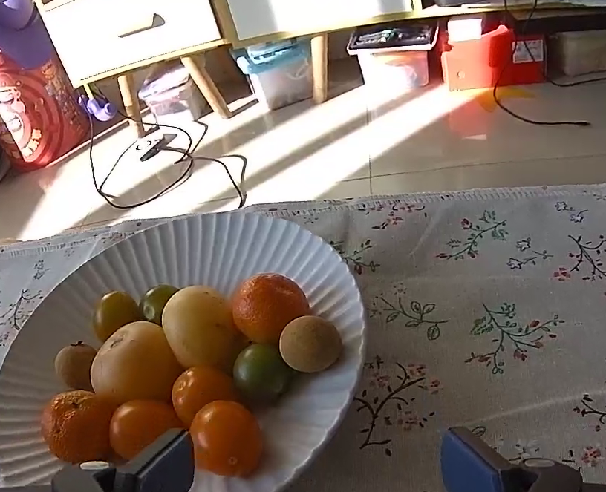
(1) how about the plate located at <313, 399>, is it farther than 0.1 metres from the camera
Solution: yes
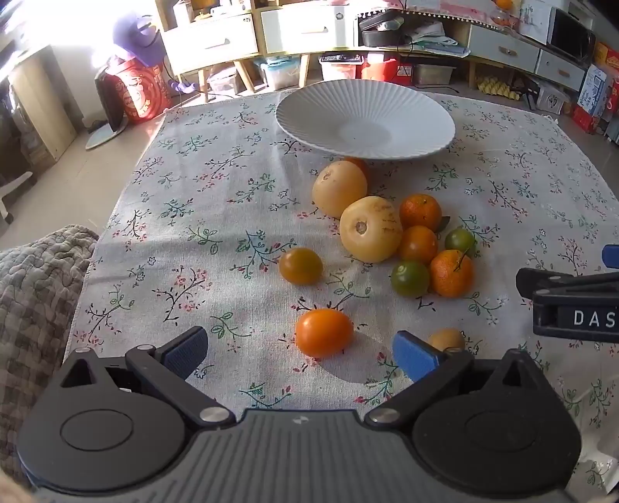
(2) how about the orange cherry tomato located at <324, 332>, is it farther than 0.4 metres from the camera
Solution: no
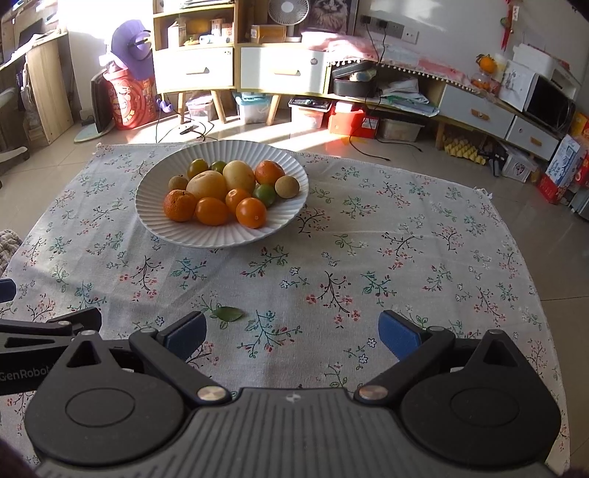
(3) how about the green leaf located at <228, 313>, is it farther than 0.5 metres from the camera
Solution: no
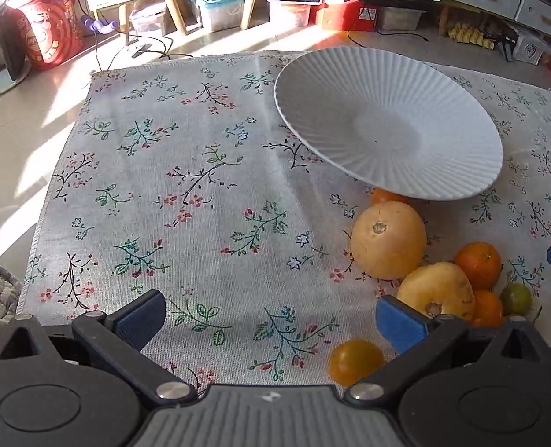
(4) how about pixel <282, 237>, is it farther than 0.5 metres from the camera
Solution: no
